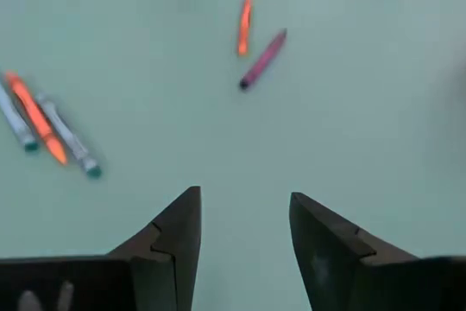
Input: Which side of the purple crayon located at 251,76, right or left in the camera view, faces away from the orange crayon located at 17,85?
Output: Right.
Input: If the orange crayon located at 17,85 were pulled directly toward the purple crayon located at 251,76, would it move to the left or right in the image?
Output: Right.
